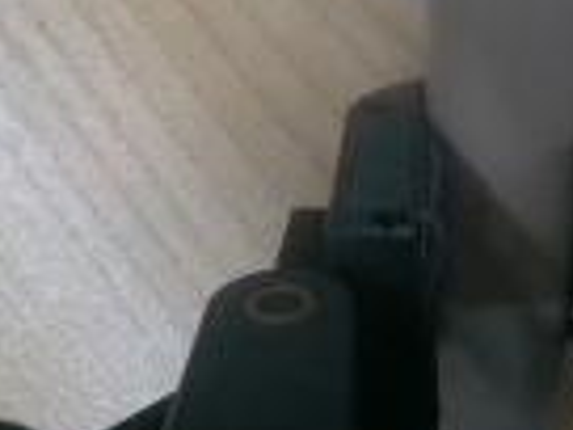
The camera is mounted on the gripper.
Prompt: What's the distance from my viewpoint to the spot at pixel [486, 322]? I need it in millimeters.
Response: 87 millimeters from the camera.

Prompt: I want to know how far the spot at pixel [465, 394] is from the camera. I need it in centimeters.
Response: Maybe 8.9 centimeters.

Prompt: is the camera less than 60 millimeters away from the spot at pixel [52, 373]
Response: Nope.

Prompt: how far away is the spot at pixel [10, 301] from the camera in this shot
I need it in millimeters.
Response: Roughly 122 millimeters.

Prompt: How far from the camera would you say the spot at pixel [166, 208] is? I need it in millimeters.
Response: Roughly 119 millimeters from the viewpoint.

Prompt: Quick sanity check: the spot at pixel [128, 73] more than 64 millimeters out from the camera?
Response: Yep.

